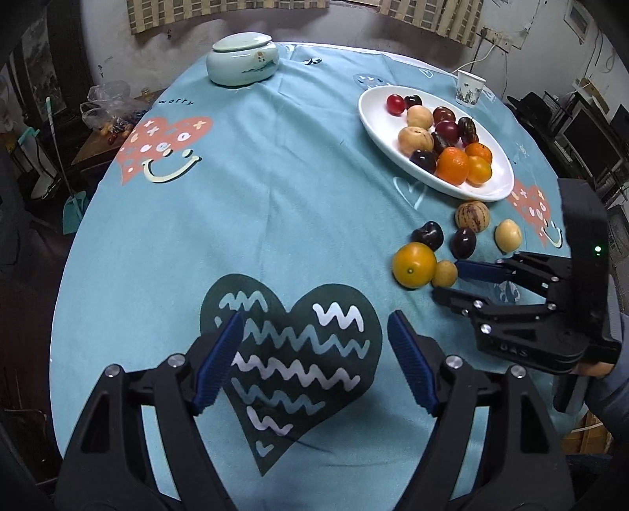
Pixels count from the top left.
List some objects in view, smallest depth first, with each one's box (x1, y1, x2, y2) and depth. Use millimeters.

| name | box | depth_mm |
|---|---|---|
| dark purple plum | [411, 221, 444, 252] | 204 |
| dark purple plum | [450, 227, 476, 259] | 207 |
| striped brown melon fruit | [455, 201, 491, 233] | 209 |
| pale yellow round fruit | [398, 127, 434, 157] | 250 |
| red cherry | [435, 120, 460, 144] | 274 |
| pale yellow round fruit | [406, 105, 434, 130] | 290 |
| white oval plate | [358, 85, 514, 202] | 298 |
| red cherry | [386, 94, 406, 116] | 303 |
| white paper cup | [456, 70, 486, 107] | 361 |

